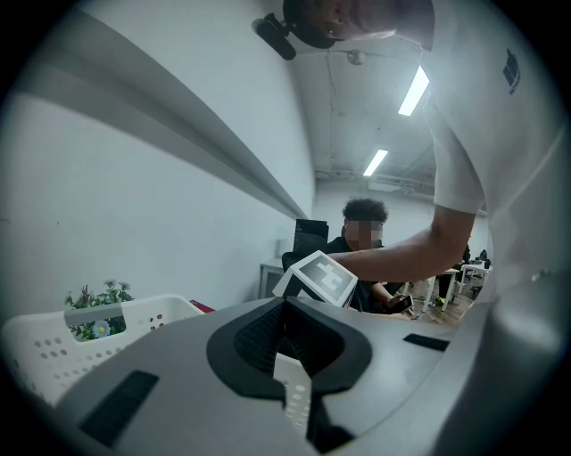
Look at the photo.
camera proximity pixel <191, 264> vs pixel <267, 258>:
pixel <191, 264>
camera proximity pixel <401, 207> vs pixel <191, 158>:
pixel <191, 158>
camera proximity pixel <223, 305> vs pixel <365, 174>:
pixel <223, 305>
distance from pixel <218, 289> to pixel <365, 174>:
187.9 in
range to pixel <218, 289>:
27.9 in
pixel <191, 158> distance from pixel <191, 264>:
19.5 in
